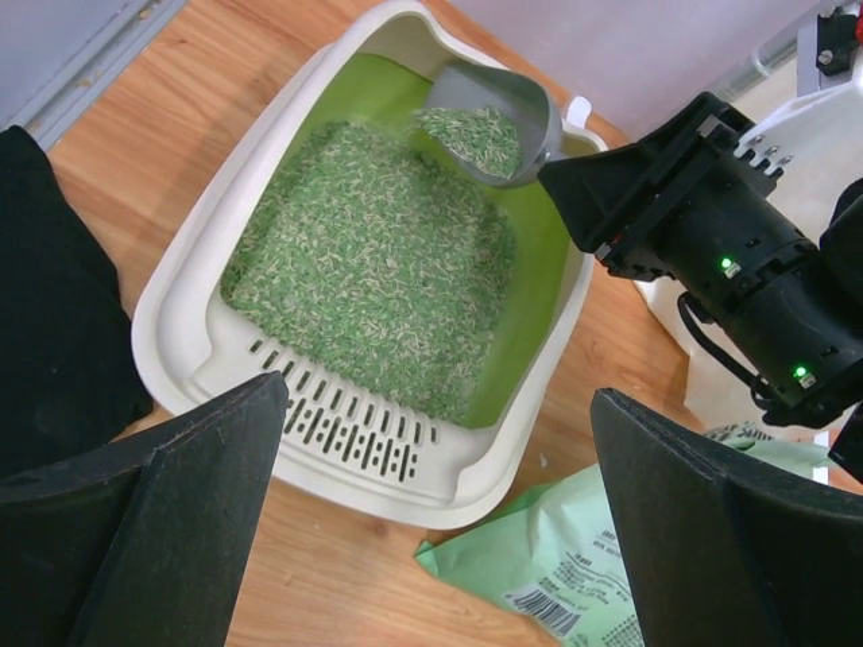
Is the gripper located left or right of the grey metal scoop at (465, 86) in the camera view?
Left.
So in this frame, is the green printed litter bag at (544, 560) off to the right or the left of the gripper?
Right.
Judging by the image, which way, down or up, should the green printed litter bag at (544, 560) go to reach the grey metal scoop at (465, 86)?
Up.
Does 0.23 m of forward motion undershoot the grey metal scoop at (465, 86), in terms of where the gripper's fingertips end up? Answer yes or no.
Yes.
